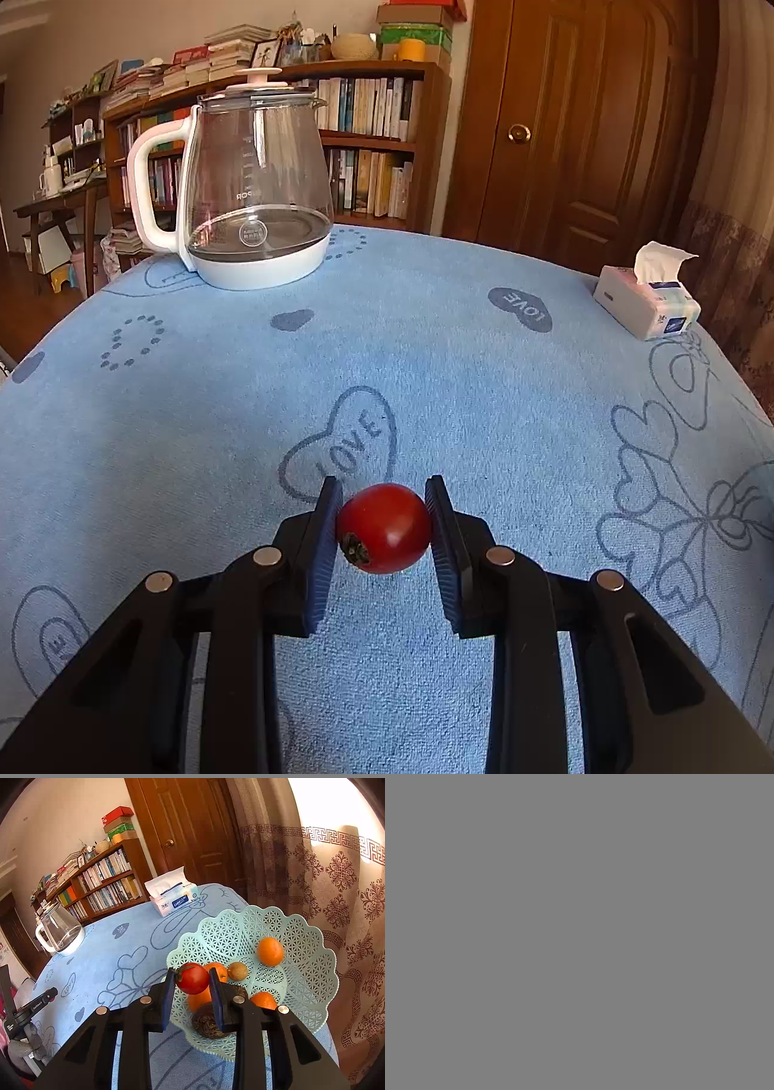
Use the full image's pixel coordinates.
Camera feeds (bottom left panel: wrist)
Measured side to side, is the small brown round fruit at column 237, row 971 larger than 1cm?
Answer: Yes.
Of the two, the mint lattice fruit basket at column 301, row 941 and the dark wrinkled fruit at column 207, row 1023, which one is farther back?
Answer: The mint lattice fruit basket.
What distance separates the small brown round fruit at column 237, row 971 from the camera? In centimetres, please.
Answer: 18.4cm.
